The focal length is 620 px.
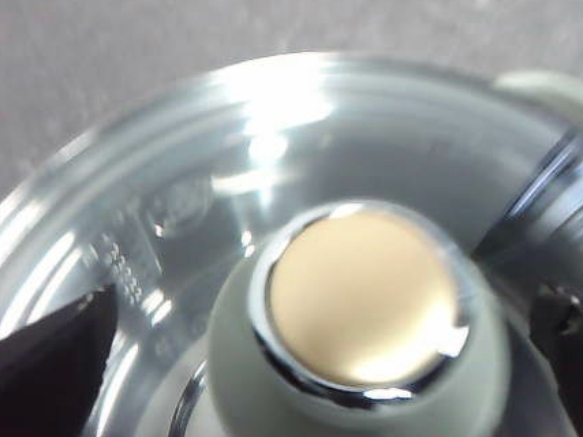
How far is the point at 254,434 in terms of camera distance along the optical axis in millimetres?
141

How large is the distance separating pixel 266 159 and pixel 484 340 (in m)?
0.136

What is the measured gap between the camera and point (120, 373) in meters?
0.255

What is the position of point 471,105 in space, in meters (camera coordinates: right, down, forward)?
(0.071, -0.044, 0.238)

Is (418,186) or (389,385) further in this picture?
(418,186)

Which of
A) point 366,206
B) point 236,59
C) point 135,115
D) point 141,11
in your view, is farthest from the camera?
point 141,11

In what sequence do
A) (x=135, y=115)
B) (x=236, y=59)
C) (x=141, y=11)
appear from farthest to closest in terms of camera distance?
1. (x=141, y=11)
2. (x=236, y=59)
3. (x=135, y=115)

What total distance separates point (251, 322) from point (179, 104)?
0.126 metres

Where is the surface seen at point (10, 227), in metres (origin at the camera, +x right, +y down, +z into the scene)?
(-0.093, 0.003, 0.213)

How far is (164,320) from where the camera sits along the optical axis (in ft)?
0.881

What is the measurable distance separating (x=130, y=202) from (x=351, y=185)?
0.091 meters

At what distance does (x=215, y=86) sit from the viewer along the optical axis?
9.35 inches

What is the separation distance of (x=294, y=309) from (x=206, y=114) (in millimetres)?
125

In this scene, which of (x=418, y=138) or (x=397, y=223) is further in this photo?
(x=418, y=138)

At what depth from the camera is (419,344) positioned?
125 mm

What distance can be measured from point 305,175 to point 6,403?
0.581 feet

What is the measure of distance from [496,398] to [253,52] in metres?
0.341

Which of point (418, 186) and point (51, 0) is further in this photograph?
point (51, 0)

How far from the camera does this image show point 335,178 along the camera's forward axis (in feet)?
0.862

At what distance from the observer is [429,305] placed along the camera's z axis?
12.9 centimetres

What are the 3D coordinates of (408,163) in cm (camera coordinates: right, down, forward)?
(5.0, -2.3, 25.8)

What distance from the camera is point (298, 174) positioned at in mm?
260

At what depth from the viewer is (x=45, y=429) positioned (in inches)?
4.22
